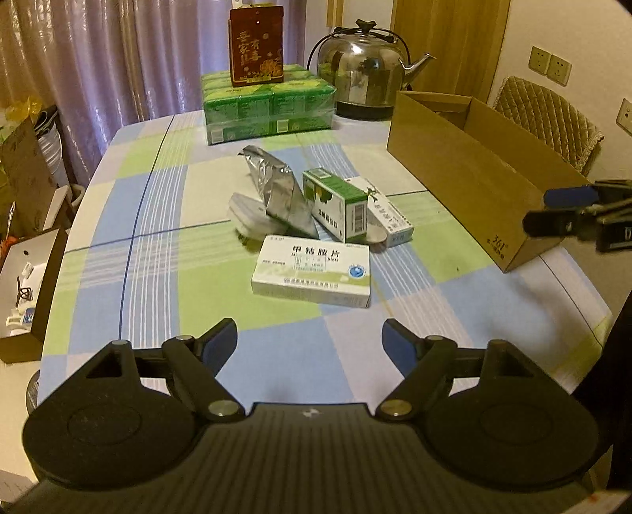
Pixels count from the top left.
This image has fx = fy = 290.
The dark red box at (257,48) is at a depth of 44 cm.
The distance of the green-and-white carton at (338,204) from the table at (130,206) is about 32 cm.
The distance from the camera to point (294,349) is 26 cm.
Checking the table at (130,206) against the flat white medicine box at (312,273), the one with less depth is the flat white medicine box.
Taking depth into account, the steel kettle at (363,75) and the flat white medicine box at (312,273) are 52 cm apart.
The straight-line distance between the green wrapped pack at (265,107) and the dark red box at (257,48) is 12 cm.
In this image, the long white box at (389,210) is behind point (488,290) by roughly 5 cm.
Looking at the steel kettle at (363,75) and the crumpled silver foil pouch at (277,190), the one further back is the steel kettle.
